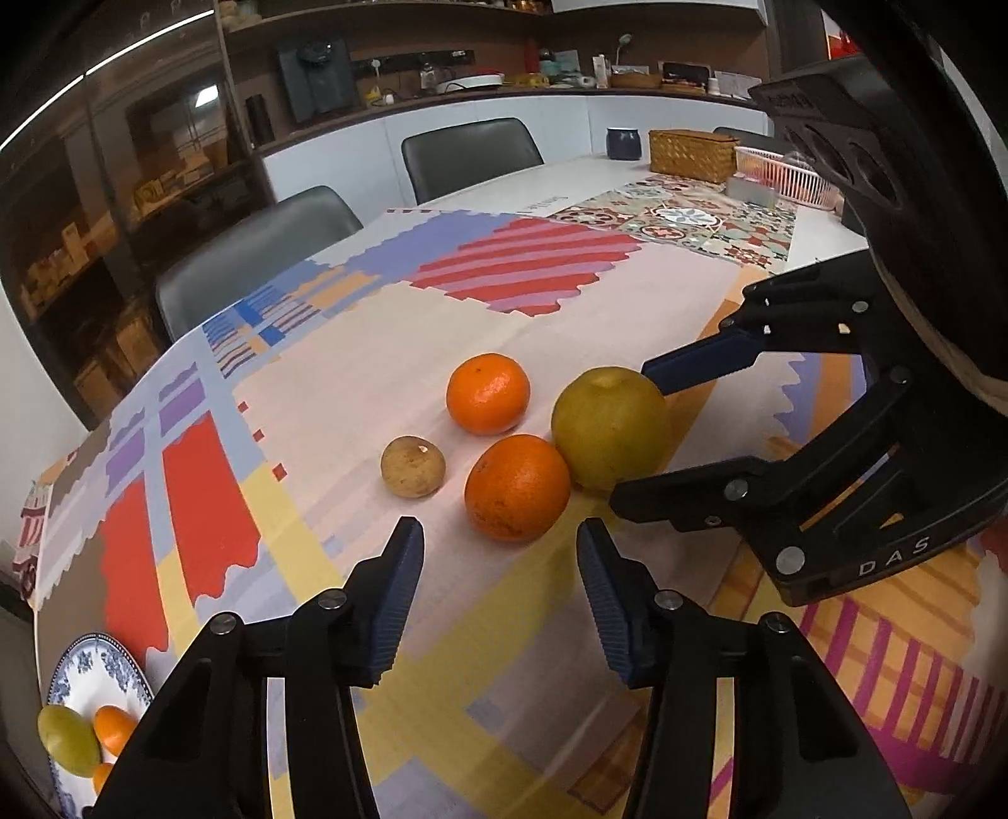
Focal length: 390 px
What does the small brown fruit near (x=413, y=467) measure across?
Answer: The small brown fruit near (x=413, y=467): about 2.8 cm.
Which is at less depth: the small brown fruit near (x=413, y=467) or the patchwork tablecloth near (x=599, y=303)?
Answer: the small brown fruit
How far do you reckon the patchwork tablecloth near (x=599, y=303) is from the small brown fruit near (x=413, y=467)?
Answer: Estimated: 18.4 cm.
